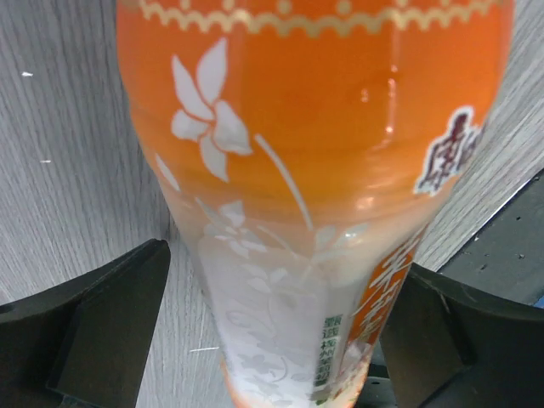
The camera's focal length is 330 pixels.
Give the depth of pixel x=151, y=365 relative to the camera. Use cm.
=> Roughly 26.9 centimetres from the viewpoint.
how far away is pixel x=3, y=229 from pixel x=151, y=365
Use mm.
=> I'd say 168 millimetres.
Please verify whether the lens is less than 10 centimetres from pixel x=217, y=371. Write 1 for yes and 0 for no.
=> 0
